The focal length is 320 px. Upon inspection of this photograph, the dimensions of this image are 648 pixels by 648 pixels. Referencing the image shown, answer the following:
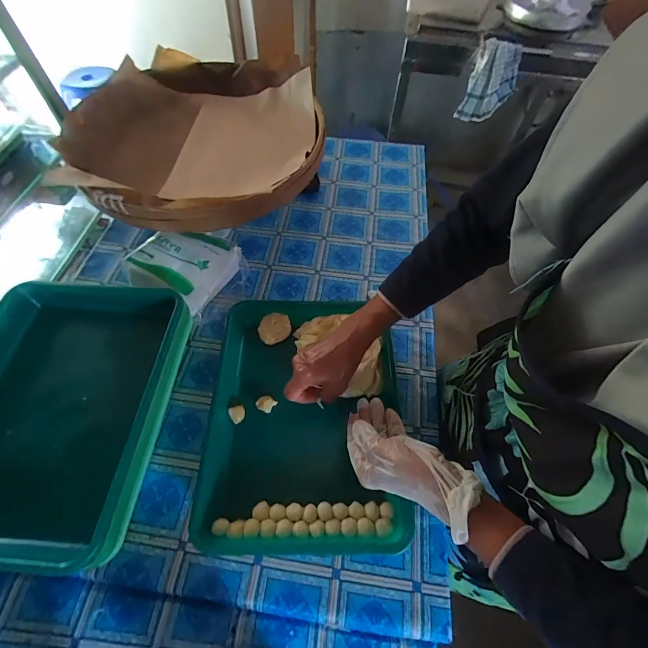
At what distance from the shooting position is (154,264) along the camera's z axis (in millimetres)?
567

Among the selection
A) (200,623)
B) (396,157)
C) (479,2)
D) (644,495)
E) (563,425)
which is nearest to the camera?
(644,495)

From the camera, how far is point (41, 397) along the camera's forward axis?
452mm

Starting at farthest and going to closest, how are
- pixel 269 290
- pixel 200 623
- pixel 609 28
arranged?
1. pixel 609 28
2. pixel 269 290
3. pixel 200 623

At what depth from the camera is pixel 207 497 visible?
1.391 ft

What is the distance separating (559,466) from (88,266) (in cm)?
78.2

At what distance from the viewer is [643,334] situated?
0.168 metres

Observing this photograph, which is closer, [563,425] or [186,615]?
[563,425]

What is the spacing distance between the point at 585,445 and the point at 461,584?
0.505 meters

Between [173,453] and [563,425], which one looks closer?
[563,425]

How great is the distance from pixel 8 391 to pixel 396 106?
1389mm

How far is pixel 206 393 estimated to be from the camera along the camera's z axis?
519mm

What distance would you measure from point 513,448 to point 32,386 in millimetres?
613

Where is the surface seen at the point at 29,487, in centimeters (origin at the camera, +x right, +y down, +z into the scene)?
(-36.8, 20.5, 40.7)

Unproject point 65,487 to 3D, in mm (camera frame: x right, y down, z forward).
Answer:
(-327, 206, 410)

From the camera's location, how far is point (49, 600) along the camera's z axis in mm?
409

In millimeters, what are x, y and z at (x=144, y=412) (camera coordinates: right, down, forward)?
(-236, 117, 426)

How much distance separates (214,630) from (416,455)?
344mm

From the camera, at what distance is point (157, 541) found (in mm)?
416

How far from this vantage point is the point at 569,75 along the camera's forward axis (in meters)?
1.071

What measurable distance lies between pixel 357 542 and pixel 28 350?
52.7cm

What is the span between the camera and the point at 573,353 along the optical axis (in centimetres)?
19.9

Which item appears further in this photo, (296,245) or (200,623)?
(296,245)
